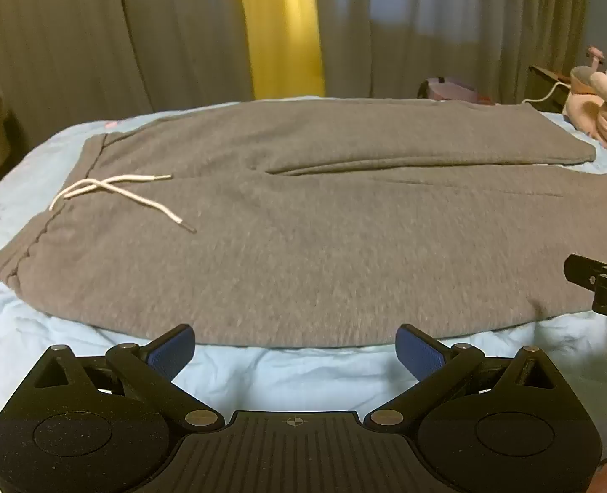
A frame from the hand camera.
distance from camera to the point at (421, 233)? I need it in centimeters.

It's 29.1 cm away.

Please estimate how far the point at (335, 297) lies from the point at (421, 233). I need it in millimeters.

Looks like 113 mm.

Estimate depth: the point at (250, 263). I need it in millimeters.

Roughly 269 mm from the viewpoint.

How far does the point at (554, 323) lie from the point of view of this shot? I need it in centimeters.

Close to 20.8 cm.

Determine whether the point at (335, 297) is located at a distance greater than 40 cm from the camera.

No

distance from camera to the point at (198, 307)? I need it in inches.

9.3 in, roughly.

